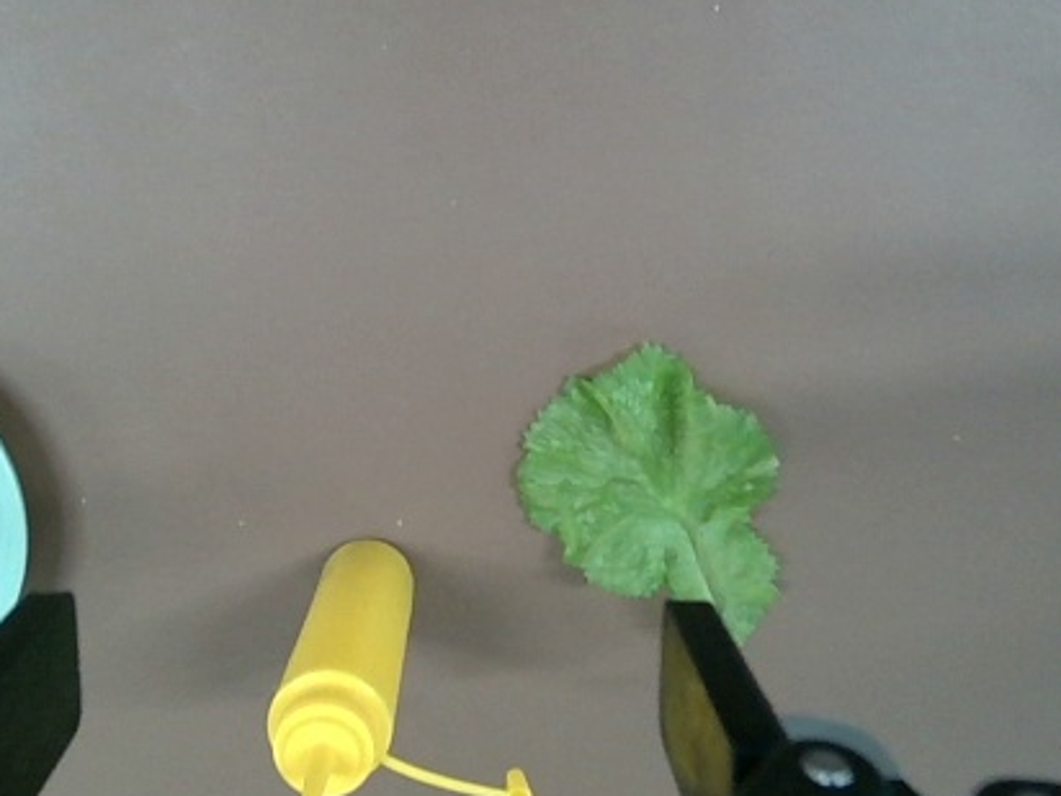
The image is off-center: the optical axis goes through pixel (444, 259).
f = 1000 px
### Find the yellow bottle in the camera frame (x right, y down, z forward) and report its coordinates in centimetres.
(-4.1, 16.8, 36.4)

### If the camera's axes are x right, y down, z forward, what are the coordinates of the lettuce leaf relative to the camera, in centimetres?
(10.0, 10.6, 49.0)

